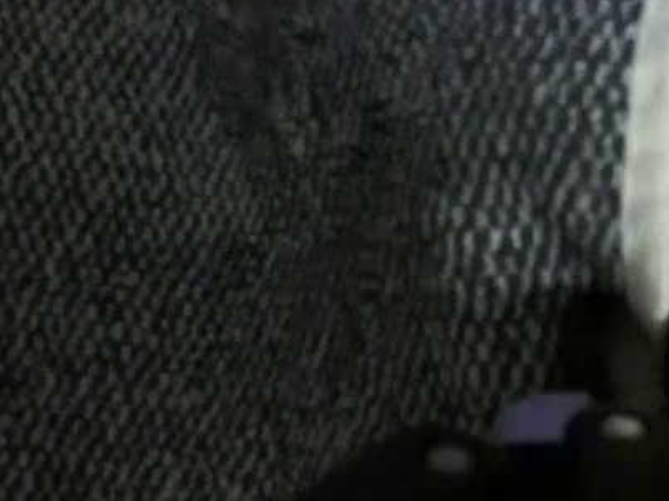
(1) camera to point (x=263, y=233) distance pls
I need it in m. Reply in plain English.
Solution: Relative to the camera, point (x=263, y=233) sits at a depth of 0.232m.
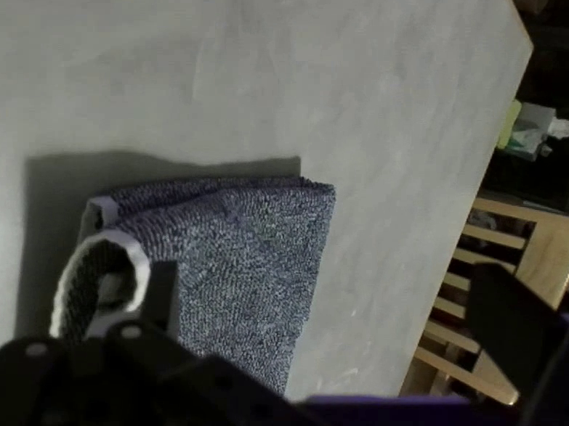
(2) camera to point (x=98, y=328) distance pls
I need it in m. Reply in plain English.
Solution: Relative to the camera, point (x=98, y=328) sits at a depth of 0.240m.
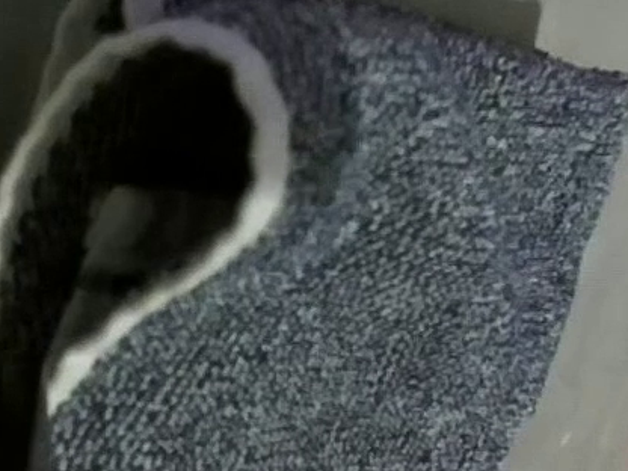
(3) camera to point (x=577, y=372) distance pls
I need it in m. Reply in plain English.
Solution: Relative to the camera, point (x=577, y=372) sits at a depth of 0.515m.
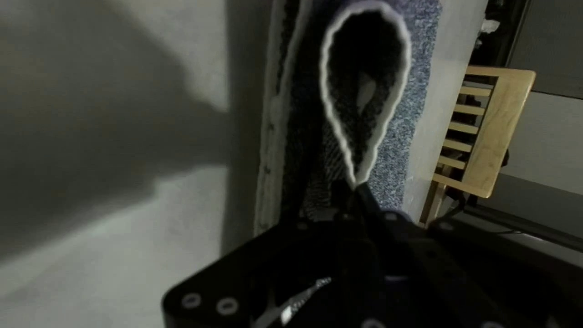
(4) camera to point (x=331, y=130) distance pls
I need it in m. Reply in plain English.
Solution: Relative to the camera, point (x=331, y=130) sits at a depth of 0.154m.
